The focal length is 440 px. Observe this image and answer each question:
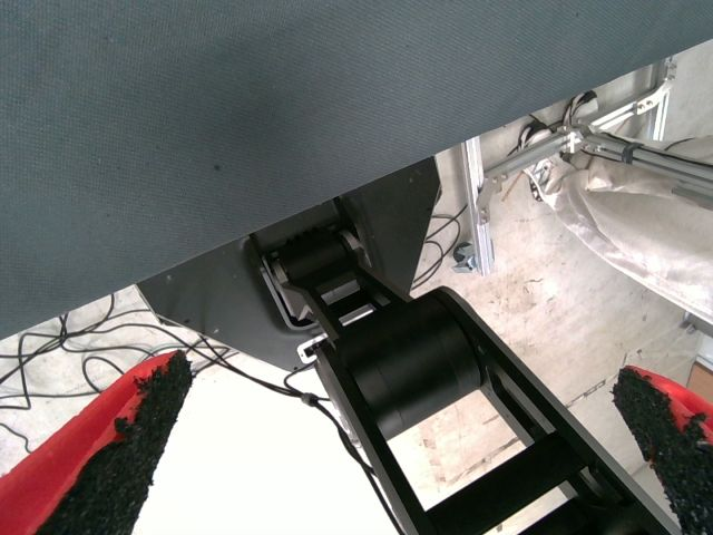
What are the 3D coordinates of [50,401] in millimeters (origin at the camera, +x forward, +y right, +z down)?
(1114, -815, 338)

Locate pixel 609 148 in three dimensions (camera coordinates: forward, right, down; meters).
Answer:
(1.190, 0.682, -0.341)

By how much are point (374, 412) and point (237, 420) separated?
3.494 ft

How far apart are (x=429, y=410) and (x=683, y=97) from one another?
5.608 feet

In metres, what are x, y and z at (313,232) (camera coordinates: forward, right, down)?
(0.858, -0.099, -0.078)

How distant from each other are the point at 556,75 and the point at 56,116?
184mm

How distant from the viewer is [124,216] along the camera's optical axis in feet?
0.459

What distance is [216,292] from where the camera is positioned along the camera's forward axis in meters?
0.831

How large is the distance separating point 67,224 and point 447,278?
1.418 metres

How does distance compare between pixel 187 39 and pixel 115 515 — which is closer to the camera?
pixel 115 515

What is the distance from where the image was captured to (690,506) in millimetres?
75

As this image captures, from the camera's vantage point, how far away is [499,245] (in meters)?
1.531

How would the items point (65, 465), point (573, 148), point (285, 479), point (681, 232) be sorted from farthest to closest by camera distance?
point (285, 479), point (573, 148), point (681, 232), point (65, 465)

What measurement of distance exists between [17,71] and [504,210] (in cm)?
146.2

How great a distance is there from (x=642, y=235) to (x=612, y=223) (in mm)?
91

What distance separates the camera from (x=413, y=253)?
0.954 m

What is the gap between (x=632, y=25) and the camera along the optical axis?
0.610 feet

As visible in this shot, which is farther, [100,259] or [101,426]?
[100,259]

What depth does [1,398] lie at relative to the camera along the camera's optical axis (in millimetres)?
1061

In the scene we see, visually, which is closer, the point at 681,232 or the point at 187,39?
the point at 187,39

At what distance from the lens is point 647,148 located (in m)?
1.107

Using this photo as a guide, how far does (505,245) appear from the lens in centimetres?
154.2

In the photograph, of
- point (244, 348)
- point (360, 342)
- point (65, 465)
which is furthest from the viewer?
point (244, 348)
